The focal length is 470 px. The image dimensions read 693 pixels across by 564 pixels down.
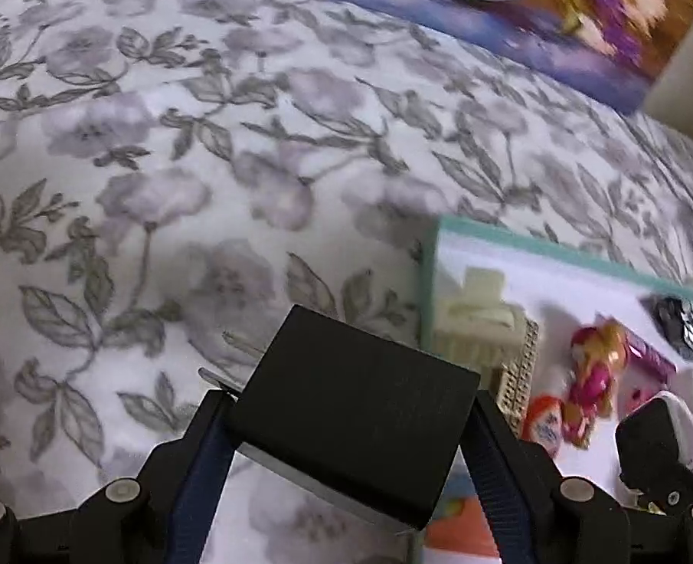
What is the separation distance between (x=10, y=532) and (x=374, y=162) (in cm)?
30.0

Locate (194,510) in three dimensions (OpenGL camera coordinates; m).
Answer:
(-0.028, -0.043, -0.078)

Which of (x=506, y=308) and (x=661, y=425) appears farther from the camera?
(x=506, y=308)

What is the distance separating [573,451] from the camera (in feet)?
0.852

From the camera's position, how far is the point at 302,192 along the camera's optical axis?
0.297 meters

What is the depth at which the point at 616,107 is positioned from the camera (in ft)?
1.555

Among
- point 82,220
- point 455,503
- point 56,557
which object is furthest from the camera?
point 82,220

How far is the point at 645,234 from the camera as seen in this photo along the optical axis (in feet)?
1.258

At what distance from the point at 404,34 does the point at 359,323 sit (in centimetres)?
31.2

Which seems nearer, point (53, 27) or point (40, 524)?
point (40, 524)

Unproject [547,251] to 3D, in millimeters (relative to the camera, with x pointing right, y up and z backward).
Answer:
(137, 20, -300)

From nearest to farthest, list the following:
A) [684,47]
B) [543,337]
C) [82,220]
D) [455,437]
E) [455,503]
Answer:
[455,437]
[455,503]
[82,220]
[543,337]
[684,47]

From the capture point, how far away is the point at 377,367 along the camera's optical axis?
0.109 m

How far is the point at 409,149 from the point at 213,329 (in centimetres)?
19.7

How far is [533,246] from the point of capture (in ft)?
0.973

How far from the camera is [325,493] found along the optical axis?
4.09 inches

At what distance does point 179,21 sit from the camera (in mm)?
351

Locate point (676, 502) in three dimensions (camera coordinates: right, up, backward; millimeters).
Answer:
(120, -80, -125)

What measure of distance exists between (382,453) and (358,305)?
0.573 ft

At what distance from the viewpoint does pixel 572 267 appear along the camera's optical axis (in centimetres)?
31.2

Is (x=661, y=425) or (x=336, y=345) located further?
(x=661, y=425)

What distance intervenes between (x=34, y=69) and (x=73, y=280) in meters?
0.206

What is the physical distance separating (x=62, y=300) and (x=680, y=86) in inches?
29.07
